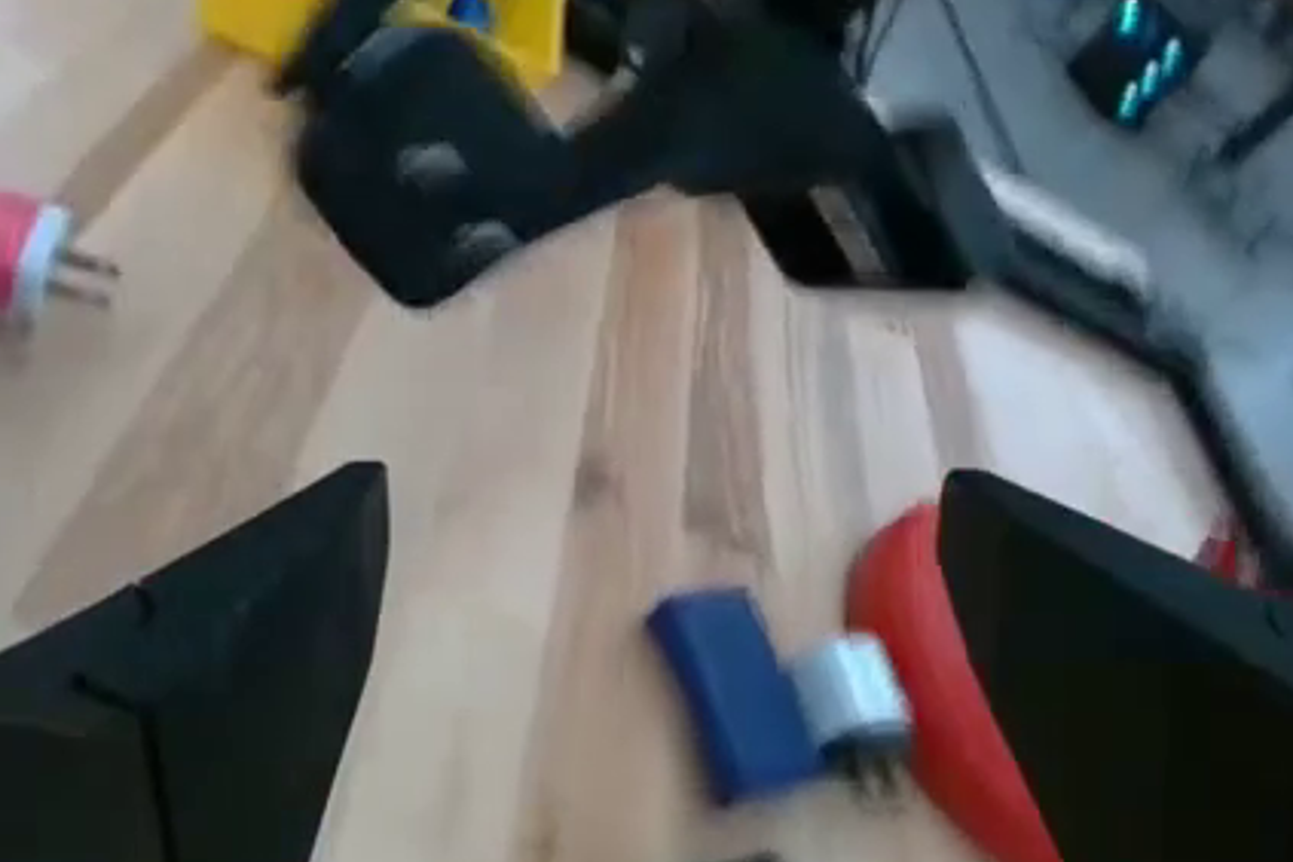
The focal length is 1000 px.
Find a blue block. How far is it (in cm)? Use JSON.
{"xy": [707, 628], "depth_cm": 30.8}
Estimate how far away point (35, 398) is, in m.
0.269
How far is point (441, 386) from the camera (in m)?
0.345
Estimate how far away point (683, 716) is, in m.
0.300
